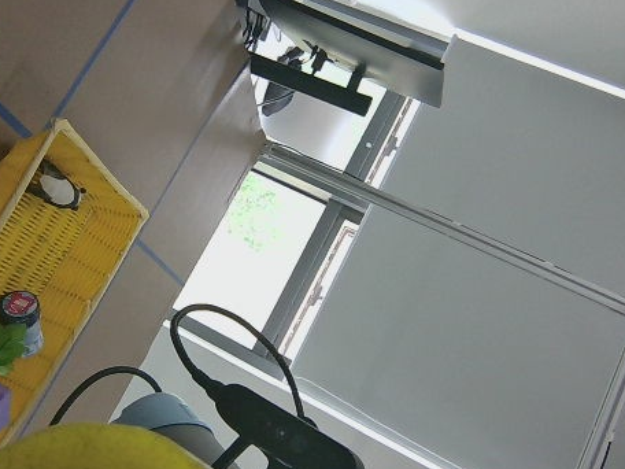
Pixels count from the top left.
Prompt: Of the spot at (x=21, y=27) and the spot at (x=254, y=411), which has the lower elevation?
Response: the spot at (x=21, y=27)

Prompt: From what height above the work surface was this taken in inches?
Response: around 16.3 inches

